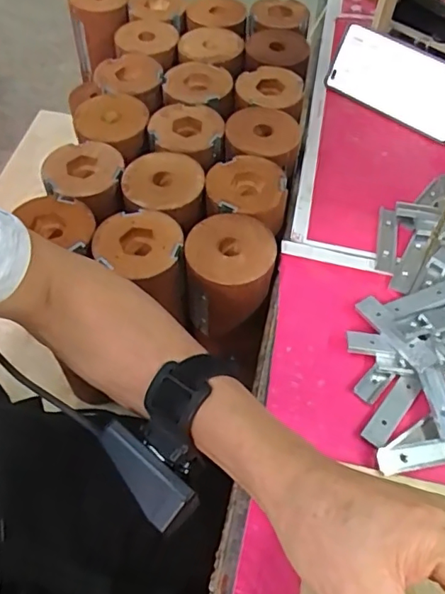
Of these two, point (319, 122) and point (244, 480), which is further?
point (319, 122)

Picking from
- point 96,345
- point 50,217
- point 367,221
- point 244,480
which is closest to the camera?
point 244,480

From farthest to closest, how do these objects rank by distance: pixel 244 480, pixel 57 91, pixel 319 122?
pixel 57 91 → pixel 319 122 → pixel 244 480

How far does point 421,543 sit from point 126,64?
0.57 m

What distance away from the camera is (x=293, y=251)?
0.49m

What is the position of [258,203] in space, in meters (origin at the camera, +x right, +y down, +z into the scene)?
(0.034, -0.086, 0.488)

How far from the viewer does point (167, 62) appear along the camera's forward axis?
24.58 inches

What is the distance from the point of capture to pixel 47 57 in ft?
5.85

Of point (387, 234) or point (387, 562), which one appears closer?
point (387, 562)

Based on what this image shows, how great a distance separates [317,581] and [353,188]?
1.328 feet

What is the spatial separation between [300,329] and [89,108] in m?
0.32

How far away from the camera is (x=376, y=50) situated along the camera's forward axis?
0.59 meters

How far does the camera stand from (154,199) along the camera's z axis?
0.49 m

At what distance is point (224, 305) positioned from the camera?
1.570 ft

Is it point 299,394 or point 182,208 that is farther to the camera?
point 182,208

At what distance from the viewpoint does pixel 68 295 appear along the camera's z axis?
349 millimetres

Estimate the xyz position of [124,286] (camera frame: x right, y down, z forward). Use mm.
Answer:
(-67, -8, 363)

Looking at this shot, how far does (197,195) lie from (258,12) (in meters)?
0.34

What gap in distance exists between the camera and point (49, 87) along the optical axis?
1751 millimetres

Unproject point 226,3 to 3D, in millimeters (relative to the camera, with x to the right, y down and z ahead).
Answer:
(5, -385, 689)

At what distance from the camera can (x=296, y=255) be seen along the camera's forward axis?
19.40 inches

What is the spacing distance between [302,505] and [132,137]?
0.41 meters

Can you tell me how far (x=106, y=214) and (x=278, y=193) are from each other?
0.530ft
